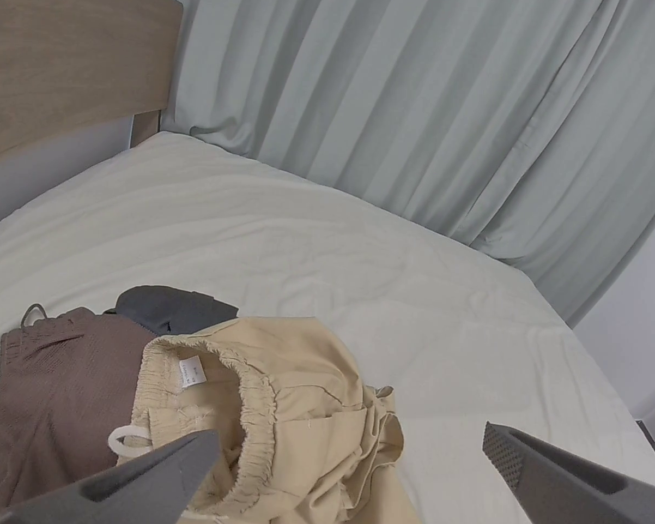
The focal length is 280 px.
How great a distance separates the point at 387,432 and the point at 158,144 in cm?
100.7

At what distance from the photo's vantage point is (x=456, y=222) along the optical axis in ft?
4.237

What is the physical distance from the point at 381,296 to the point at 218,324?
0.375 m

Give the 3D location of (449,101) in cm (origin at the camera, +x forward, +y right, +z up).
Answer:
(99.6, 47.6, 65.4)

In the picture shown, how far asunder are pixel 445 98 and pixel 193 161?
95.8 centimetres

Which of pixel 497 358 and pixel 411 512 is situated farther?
pixel 497 358

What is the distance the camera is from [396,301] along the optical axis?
61.4cm

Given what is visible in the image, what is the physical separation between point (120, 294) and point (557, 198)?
1.700 meters

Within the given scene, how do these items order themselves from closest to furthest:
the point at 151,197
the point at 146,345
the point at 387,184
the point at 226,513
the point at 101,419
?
the point at 226,513 → the point at 101,419 → the point at 146,345 → the point at 151,197 → the point at 387,184

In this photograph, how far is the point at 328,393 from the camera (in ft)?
0.796

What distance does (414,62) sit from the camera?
3.023ft

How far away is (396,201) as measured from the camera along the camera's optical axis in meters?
1.237

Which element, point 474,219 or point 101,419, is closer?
point 101,419

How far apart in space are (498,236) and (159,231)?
4.765 feet

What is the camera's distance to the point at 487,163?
3.763ft

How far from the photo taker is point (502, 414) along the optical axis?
16.72 inches

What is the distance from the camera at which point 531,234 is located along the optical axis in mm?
1281

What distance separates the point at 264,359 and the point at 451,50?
1.212 metres

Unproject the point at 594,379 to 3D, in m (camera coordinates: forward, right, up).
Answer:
(0.722, 0.989, -0.412)

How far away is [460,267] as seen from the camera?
100.1cm

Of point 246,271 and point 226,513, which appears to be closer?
point 226,513

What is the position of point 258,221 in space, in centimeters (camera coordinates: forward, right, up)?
(66.6, -16.4, 9.7)

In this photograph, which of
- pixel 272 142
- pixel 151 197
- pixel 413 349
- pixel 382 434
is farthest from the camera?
pixel 272 142
